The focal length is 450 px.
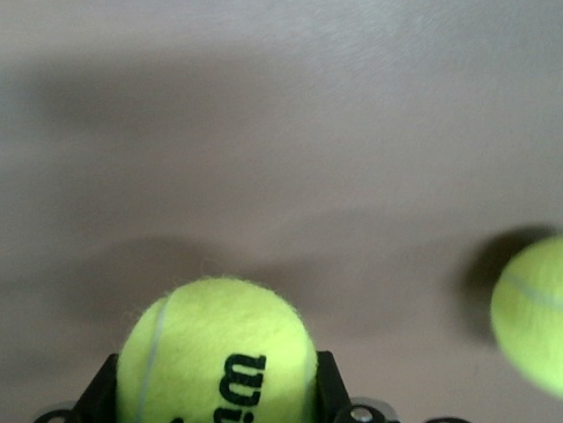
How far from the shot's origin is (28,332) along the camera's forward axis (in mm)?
204

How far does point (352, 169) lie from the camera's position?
19.5cm

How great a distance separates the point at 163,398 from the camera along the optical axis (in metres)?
0.114

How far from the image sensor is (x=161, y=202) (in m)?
0.190

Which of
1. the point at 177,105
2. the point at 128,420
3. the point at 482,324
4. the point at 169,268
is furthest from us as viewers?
the point at 482,324

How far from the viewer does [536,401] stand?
10.03 inches

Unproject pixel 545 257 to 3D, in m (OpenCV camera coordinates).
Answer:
(0.108, 0.019, 0.190)

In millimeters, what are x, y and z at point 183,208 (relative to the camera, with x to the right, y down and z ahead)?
(-43, -1, 192)

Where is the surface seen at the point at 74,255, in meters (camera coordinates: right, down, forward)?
(-0.093, 0.020, 0.194)

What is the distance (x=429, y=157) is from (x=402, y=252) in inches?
1.78

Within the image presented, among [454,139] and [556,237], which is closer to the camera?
[454,139]

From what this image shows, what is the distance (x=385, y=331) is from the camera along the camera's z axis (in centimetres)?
22.6

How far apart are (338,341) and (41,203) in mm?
153

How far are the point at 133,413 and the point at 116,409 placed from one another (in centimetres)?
1.6

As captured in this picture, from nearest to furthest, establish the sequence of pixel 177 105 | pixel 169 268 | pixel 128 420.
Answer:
pixel 128 420 → pixel 177 105 → pixel 169 268

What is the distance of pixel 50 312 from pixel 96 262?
0.116 feet

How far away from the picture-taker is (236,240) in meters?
0.199

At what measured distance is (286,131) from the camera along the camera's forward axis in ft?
0.612

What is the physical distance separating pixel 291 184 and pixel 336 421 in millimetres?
105

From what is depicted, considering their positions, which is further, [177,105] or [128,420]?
[177,105]

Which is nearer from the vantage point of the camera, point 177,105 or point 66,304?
point 177,105

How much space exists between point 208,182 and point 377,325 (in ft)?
0.360

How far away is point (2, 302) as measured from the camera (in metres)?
0.198
